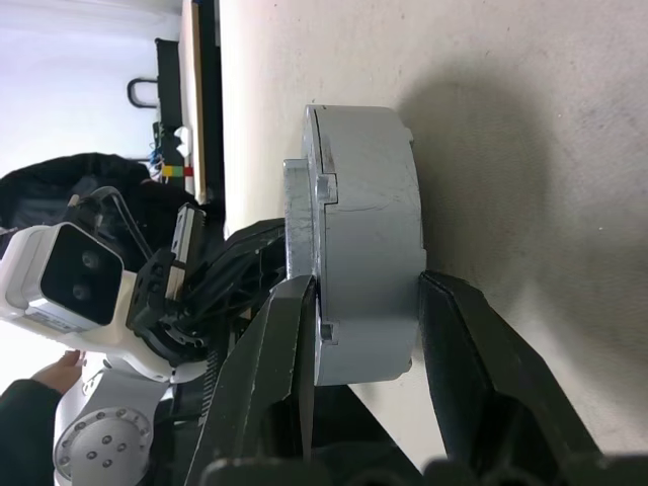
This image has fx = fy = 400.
> Distance of the thicker motor housing at 369,204 from the lens?
[a] 44 millimeters
[b] 10 millimeters
[c] 21 millimeters
[d] 94 millimeters
[d]
> what depth is pixel 517,66 at
[a] 435 millimeters
[b] 912 millimeters
[c] 99 millimeters
[d] 207 millimeters
[c]
> how far apart pixel 415,270 and the thicker motor housing at 369,204
19 millimeters
> In this picture, how far from the camera is pixel 623,76?
[a] 425 millimeters
[b] 134 millimeters
[c] 75 millimeters
[d] 239 millimeters
[c]
> Pixel 479,108 nearer to the lens than pixel 545,27?
[a] No
[b] Yes
[a]
> What distance separates pixel 532,165 from the camera?
[a] 47 millimeters
[b] 97 millimeters
[c] 68 millimeters
[b]
